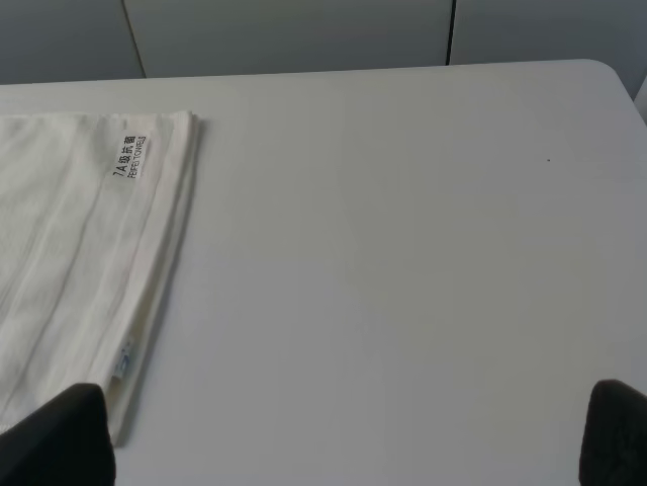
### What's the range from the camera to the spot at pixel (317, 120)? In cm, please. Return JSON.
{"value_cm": 58.7}

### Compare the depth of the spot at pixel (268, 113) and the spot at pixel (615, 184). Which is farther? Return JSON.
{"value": "spot at pixel (268, 113)"}

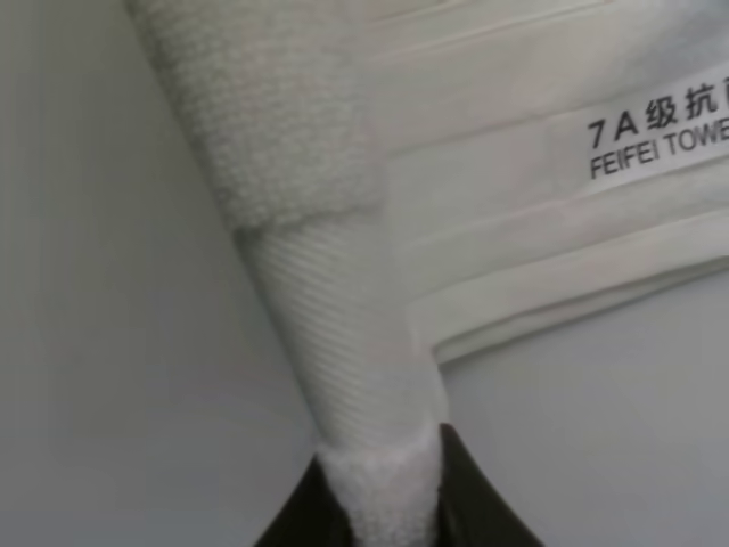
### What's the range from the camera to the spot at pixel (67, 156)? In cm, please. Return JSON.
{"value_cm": 22.6}

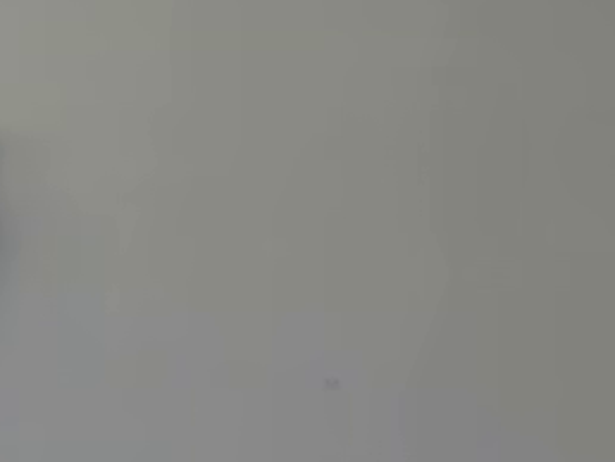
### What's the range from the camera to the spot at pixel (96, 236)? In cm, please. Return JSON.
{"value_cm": 54.1}

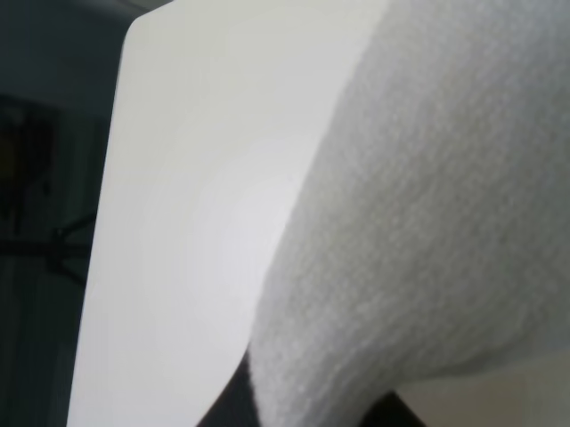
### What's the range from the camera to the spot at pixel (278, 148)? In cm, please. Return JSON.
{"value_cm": 39.0}

